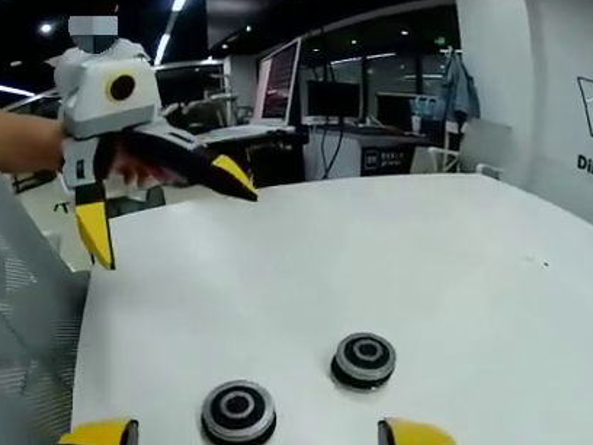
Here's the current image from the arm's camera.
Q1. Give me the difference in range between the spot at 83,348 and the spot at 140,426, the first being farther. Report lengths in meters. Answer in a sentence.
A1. The gap is 0.059 m.

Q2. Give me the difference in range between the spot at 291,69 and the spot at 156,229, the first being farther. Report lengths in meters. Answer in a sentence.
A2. The gap is 0.267 m.

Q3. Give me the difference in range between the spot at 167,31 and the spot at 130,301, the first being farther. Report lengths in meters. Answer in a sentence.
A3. The gap is 3.247 m.

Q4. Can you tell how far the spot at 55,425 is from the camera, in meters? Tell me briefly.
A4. 0.146 m or so.

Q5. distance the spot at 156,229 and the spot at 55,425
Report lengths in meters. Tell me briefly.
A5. About 0.343 m apart.

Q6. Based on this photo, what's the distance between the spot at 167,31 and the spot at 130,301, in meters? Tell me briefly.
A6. Best guess: 4.603 m.

